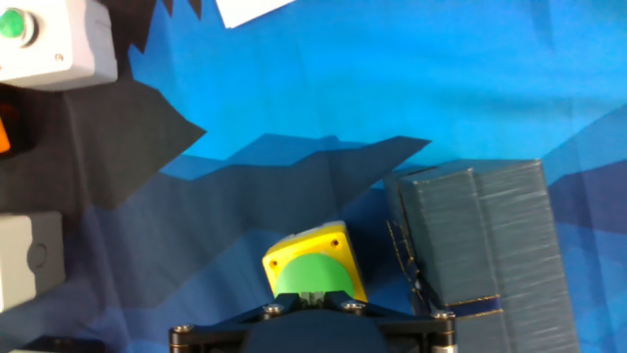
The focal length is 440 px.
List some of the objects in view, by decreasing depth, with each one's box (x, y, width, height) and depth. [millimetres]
1. white plastic box: [0, 212, 66, 101]; 399 mm
2. white plastic box: [0, 0, 118, 91]; 354 mm

